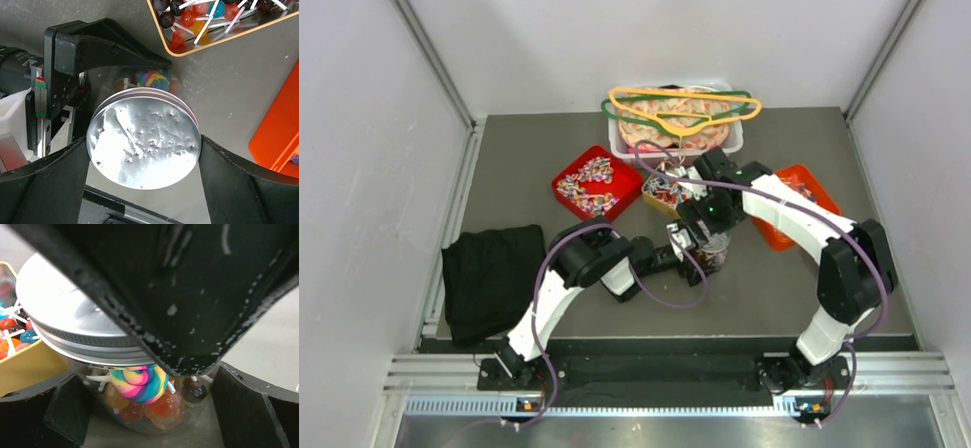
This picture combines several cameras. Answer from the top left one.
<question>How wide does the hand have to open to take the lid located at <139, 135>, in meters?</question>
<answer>0.080 m</answer>
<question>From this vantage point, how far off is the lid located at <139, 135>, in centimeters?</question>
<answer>13.0 cm</answer>
